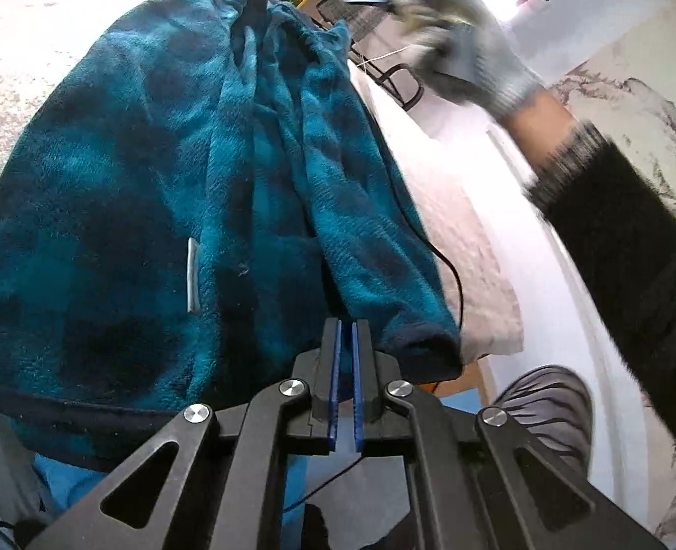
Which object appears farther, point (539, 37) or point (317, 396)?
point (539, 37)

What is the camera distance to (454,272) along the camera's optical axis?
41.5cm

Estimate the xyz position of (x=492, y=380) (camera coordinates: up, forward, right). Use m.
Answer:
(-0.456, 1.136, 0.647)

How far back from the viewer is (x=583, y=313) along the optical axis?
89.2 centimetres

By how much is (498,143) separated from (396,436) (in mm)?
1546

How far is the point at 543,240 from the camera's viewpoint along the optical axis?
41.79 inches

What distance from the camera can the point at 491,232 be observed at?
1.253 meters

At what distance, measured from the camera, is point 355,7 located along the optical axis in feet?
2.347

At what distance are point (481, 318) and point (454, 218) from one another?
0.218m

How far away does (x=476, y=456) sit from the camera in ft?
0.213

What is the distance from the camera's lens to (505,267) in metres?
1.187

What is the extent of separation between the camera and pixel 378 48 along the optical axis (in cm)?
132.1

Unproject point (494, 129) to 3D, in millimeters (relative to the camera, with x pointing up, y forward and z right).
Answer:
(710, 1262, 774)

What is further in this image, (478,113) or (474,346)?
(478,113)

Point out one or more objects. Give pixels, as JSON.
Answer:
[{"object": "pale quilted bed cover", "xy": [2, 65]}]

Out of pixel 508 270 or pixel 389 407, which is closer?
pixel 389 407

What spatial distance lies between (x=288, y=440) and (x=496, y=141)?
156.9 cm
